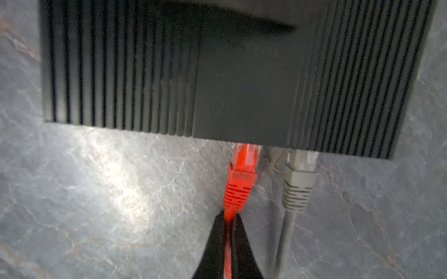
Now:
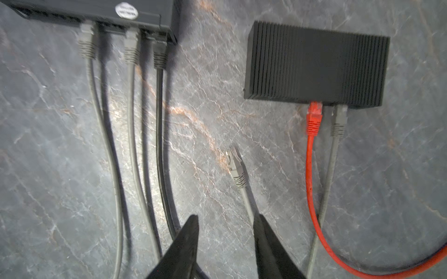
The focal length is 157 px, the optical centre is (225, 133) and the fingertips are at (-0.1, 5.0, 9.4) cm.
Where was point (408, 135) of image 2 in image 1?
[416, 247]
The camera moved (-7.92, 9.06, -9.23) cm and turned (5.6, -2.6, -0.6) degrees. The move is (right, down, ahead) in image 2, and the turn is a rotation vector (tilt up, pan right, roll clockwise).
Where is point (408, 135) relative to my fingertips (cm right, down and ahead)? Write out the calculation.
Same point in image 1: (416, 247)
Lens distortion: small
With the camera's turn undone = (416, 247) rotated by (-5.6, 2.6, 0.6) degrees = (451, 283)
Parallax in y = 283 - 135 = 148 px
Pixels from centre = 283 - 133 = 150 px
Depth = (focal length * move down - pixels from centre * move ahead) / parallax = (157 * 9.06 - 150 * (-9.23)) / 148 = (1422.42 - (-1384.5)) / 148 = 2806.92 / 148 = 19.0 cm
Right of the camera = (x - centre x) * depth / focal length = (408 - 225) * 19.0 / 157 = 22.1 cm
Down from the camera = (y - centre y) * depth / focal length = (135 - 133) * 19.0 / 157 = 0.2 cm
From the fingertips = (right, down, depth) - fingertips = (22.1, 0.2, 19.0) - (-0.1, 5.0, 9.4) = (22.2, -4.8, 9.6) cm
Between the fingers? no
